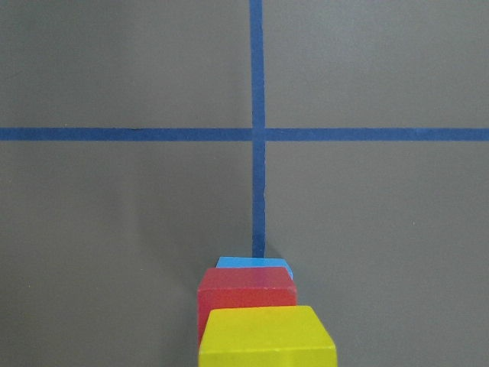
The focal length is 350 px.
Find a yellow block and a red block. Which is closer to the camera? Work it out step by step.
Yellow block: pixel (284, 336), depth ≈ 14.3 cm
Red block: pixel (226, 287), depth ≈ 18.0 cm
Compare the depths: 14.3 < 18.0
Answer: yellow block
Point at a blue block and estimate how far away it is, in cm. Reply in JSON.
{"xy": [226, 261], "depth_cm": 26.3}
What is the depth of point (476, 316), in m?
0.274
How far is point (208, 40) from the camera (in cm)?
27.3
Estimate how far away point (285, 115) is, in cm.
27.3
